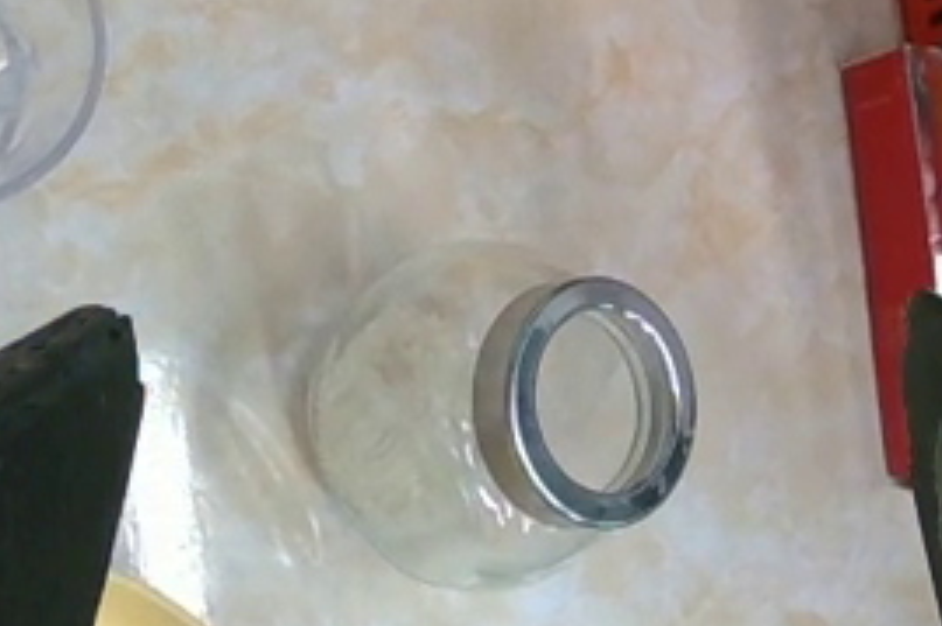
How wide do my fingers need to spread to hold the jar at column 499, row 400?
11.5 centimeters
